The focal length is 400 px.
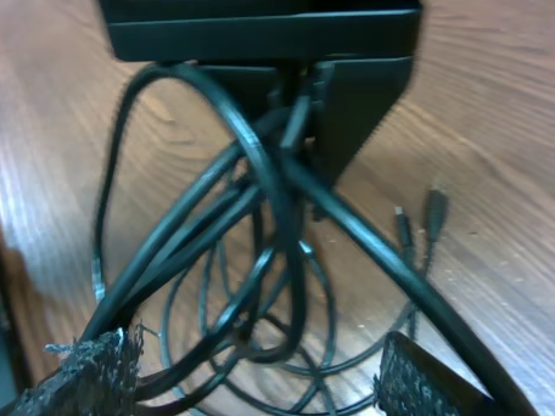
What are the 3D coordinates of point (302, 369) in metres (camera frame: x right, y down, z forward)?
(0.015, 0.101, 0.248)

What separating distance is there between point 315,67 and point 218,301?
0.226m

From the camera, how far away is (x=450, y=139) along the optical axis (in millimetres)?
316

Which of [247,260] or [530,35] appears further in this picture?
[530,35]

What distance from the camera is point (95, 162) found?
38.6 cm

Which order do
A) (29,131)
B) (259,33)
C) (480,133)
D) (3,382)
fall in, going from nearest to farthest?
1. (259,33)
2. (3,382)
3. (480,133)
4. (29,131)

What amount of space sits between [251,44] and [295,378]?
21.6 cm

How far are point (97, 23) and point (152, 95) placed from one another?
0.210 meters

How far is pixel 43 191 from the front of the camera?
38.1cm

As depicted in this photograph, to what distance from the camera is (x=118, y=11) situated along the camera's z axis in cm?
8.2

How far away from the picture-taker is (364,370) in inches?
9.51

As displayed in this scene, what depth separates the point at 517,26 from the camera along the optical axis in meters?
0.367

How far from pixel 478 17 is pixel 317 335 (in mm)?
340

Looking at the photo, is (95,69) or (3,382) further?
(95,69)

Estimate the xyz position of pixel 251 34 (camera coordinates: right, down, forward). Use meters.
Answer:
(-0.006, -0.037, 0.083)

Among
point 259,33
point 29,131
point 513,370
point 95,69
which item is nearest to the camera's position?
point 259,33

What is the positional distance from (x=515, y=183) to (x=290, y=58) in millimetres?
260

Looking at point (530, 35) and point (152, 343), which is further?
point (530, 35)

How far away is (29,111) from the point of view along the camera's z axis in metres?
0.458

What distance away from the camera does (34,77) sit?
496 mm

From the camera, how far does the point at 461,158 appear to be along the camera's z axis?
305 millimetres

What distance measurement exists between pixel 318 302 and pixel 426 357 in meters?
0.192

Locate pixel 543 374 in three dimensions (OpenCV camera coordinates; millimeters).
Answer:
(147, 92, 223)
